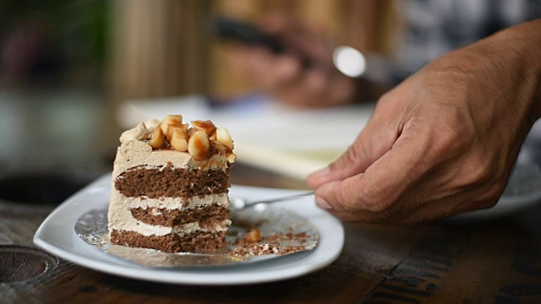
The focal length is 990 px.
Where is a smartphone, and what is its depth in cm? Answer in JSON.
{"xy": [245, 34], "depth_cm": 104.5}
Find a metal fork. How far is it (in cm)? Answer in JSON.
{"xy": [250, 203], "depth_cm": 66.7}
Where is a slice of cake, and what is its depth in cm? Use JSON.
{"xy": [172, 186], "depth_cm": 58.8}
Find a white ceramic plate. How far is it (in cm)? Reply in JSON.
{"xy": [249, 273], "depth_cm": 52.4}
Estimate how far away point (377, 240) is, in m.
0.640
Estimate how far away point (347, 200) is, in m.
0.591
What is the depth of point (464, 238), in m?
0.655
